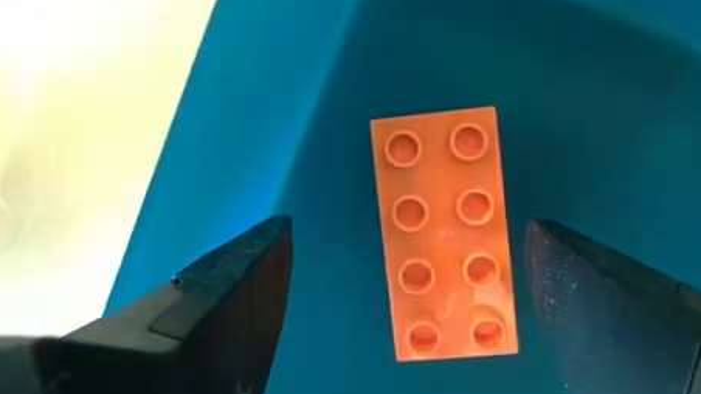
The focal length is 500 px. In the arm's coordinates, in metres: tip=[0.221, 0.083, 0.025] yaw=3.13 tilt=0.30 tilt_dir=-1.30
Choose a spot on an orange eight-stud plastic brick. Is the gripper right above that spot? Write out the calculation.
Orange eight-stud plastic brick: at (445, 231)
Going straight down, the gripper lands at: (418, 234)
Offset right in the image ≈ 0.007 m
Offset up in the image ≈ 0.000 m
Image right, in the arm's axes = (cos(yaw), sin(yaw)) = (cos(3.13), sin(3.13)) = (-1.000, 0.012)
Image up, in the arm's axes = (-sin(yaw), cos(yaw)) = (-0.012, -1.000)
Move = offset right · image right + offset up · image up = 0.007 · (-1.000, 0.012) + 0.000 · (-0.012, -1.000) = (-0.007, 0.000) m
New position = tip + move = (0.221, 0.083) + (-0.007, 0.000) = (0.214, 0.083) m
Length of the move = √((-0.007)² + 0.000²) = 0.007 m
Lined up (within 0.02 m)? 0.007 < 0.02, so yes
